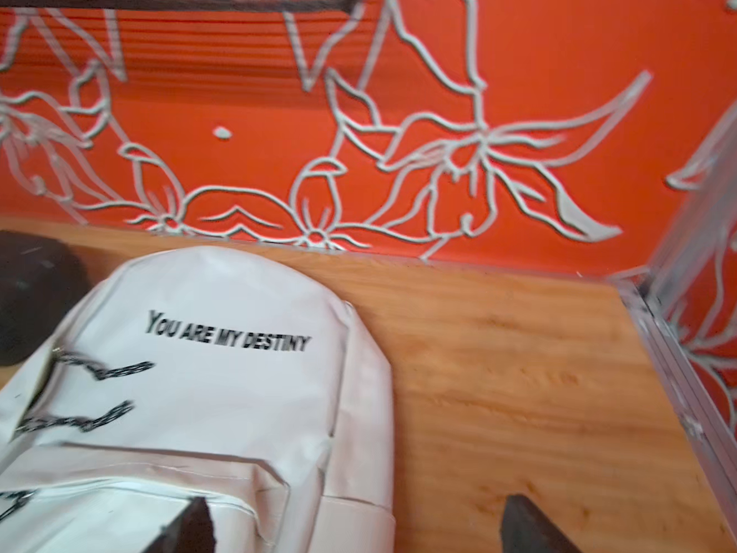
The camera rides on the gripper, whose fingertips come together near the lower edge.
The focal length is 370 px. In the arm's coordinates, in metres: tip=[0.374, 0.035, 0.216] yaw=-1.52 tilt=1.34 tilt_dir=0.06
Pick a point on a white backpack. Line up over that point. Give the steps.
White backpack: at (206, 383)
Going straight down, the gripper lands: below the picture
Error right in the picture ≈ -0.144 m
Error up in the picture ≈ 0.175 m
Picture right, in the arm's axes = (cos(yaw), sin(yaw)) = (cos(-1.52), sin(-1.52)) = (0.051, -0.999)
Picture up, in the arm's axes = (-sin(yaw), cos(yaw)) = (0.999, 0.051)
Move = error right · picture right + error up · picture up = -0.144 · (0.051, -0.999) + 0.175 · (0.999, 0.051) = (0.167, 0.153) m
Goal = tip + move = (0.374, 0.035) + (0.167, 0.153) = (0.541, 0.188) m
Distance to move = √(0.167² + 0.153²) = 0.226 m
Lined up before the move (within 0.02 m)? 0.226 ≥ 0.02, so no
